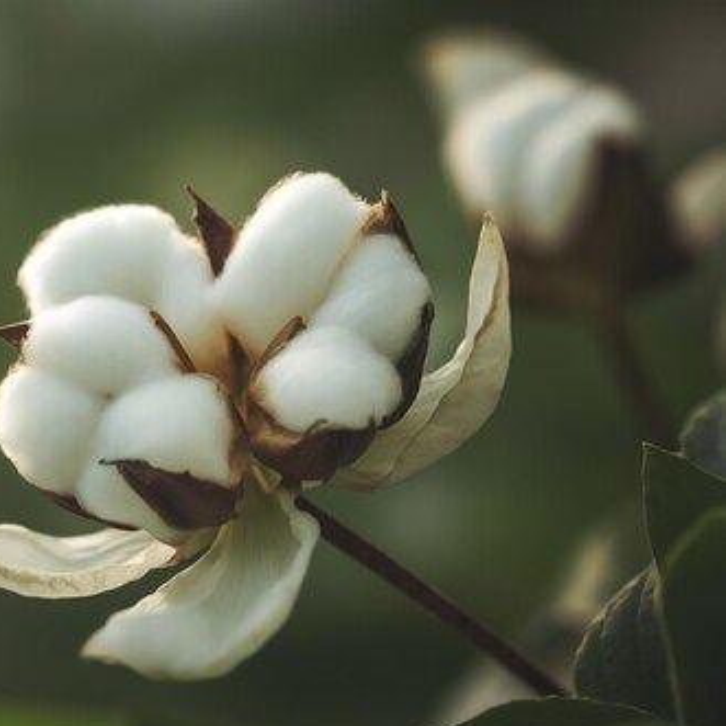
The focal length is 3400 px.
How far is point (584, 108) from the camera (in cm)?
73.9
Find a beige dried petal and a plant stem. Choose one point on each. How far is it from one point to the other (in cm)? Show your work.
Beige dried petal: pixel (47, 560), depth ≈ 56.5 cm
Plant stem: pixel (433, 602), depth ≈ 54.0 cm
Gap in the image plane ≈ 6.1 cm
Depth gap = 56.5 - 54.0 = 2.5 cm
Total distance = sqrt(gap in the image plane^2 + depth gap^2) = sqrt(6.1^2 + 2.5^2) = 6.6 cm
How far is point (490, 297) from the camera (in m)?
0.535
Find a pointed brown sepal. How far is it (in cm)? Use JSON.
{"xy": [178, 494], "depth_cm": 54.4}
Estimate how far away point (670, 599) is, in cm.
50.9
